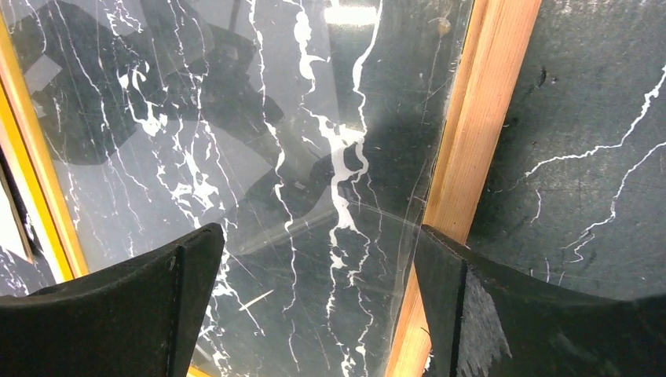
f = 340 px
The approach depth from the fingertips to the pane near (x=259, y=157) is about 5.6 centimeters.
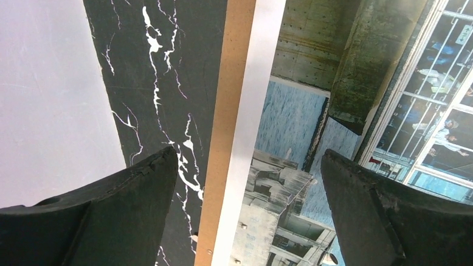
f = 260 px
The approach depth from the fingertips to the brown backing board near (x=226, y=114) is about 2.6 centimeters.
